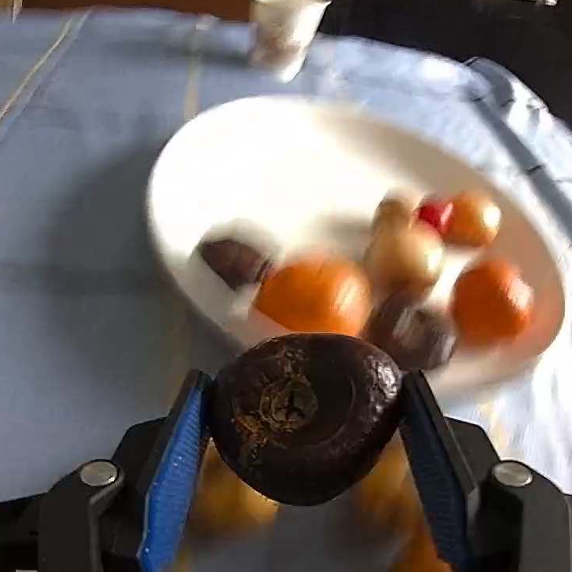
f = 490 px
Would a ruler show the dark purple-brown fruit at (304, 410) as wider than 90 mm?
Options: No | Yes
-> No
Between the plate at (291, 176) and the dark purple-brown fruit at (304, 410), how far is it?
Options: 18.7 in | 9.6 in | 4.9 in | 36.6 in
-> 9.6 in
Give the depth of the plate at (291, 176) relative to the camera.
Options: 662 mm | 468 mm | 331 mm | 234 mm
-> 331 mm
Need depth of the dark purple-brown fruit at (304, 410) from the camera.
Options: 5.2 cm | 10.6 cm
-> 10.6 cm
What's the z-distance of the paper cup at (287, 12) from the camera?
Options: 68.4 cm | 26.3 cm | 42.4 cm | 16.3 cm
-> 42.4 cm
